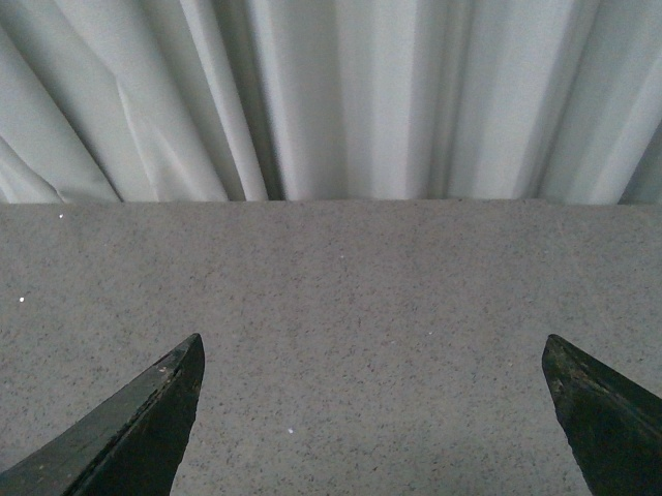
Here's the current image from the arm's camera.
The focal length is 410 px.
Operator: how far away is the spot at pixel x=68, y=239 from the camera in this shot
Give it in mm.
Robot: Roughly 512 millimetres.
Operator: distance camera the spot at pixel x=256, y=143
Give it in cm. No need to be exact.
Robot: Roughly 53 centimetres.
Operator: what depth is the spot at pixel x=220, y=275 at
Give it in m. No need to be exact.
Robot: Roughly 0.45 metres.
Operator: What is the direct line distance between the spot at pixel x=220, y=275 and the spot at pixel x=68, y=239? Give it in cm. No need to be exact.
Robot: Roughly 22 centimetres.
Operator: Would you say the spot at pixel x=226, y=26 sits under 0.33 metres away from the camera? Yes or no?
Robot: No.
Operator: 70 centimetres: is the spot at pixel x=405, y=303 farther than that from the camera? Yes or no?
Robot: No.
